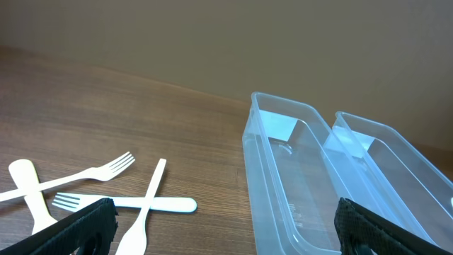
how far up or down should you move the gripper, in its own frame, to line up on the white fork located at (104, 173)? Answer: 4.5 inches down.
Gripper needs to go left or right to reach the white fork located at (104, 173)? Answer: Left.
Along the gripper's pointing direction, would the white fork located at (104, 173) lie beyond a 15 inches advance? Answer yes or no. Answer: No.
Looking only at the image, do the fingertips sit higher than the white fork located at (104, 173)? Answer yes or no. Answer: No.
